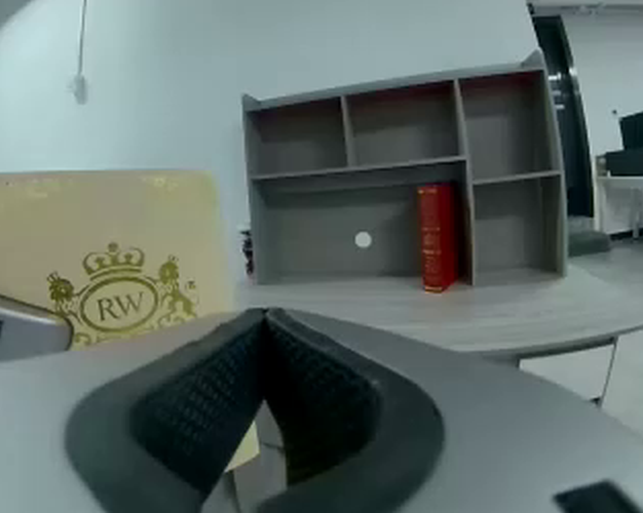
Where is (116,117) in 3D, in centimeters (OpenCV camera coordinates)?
(-88.5, -54.8, 105.8)

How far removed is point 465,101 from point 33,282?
975mm

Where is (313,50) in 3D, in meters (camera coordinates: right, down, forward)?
(-0.011, -0.650, 0.842)

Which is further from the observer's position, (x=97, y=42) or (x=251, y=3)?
(x=97, y=42)

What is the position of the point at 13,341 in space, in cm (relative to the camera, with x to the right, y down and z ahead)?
(-14.1, 5.3, 11.2)

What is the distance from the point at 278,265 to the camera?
1056 mm

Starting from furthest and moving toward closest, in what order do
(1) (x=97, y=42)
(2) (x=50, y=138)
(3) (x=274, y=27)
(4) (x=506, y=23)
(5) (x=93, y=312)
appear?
(2) (x=50, y=138) → (1) (x=97, y=42) → (3) (x=274, y=27) → (4) (x=506, y=23) → (5) (x=93, y=312)

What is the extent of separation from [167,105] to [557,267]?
4.571ft

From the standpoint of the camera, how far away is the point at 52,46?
104.7 centimetres

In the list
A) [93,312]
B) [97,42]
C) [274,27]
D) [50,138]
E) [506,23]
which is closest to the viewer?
[93,312]

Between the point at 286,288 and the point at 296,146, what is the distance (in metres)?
0.441

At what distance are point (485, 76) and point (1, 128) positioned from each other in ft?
8.573

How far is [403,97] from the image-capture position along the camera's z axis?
2.664ft

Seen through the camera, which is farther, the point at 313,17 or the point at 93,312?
the point at 313,17

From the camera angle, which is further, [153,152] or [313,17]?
[153,152]

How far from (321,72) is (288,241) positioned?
561 millimetres

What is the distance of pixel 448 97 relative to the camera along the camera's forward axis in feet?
2.636

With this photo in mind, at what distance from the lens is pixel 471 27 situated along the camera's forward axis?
73.6 cm

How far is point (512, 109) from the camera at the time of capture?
2.500 ft

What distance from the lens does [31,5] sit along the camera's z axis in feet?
3.324

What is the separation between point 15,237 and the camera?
12.0 centimetres

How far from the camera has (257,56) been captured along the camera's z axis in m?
0.880

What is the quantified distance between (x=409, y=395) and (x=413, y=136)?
2.989ft
